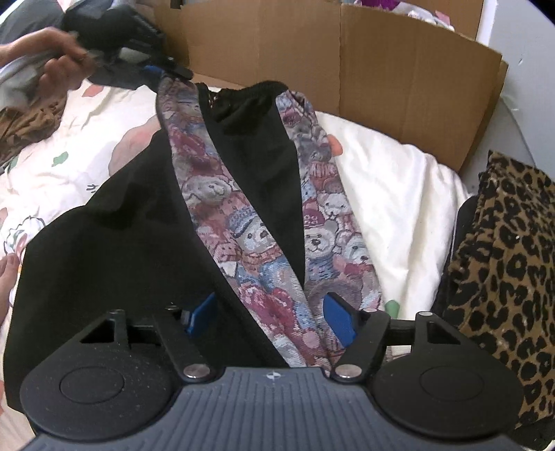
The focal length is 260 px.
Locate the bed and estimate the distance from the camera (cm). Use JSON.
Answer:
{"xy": [389, 194], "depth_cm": 27.3}

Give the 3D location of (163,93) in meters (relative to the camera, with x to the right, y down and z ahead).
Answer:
(-0.126, -0.159, 0.236)

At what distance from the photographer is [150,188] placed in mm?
267

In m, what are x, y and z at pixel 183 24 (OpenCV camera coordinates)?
(-0.264, -0.599, 0.512)

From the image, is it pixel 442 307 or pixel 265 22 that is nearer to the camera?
pixel 442 307

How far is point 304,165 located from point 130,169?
0.700 ft

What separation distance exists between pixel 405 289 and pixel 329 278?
0.072 meters

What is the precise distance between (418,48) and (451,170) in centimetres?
18.2

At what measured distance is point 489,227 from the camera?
16.6 centimetres

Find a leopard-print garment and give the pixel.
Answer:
[503,271]

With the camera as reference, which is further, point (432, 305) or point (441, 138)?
point (441, 138)

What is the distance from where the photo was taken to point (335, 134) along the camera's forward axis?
35.9 cm

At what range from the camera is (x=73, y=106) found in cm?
43.0

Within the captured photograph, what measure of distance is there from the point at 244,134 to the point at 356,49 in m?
0.217

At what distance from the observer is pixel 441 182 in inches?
10.90

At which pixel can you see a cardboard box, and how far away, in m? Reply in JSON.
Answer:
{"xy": [399, 69], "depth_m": 0.274}

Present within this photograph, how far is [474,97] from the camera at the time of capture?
8.60 inches

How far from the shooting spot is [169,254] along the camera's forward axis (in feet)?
0.725

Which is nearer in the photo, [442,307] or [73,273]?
[442,307]

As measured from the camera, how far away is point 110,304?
18.6cm
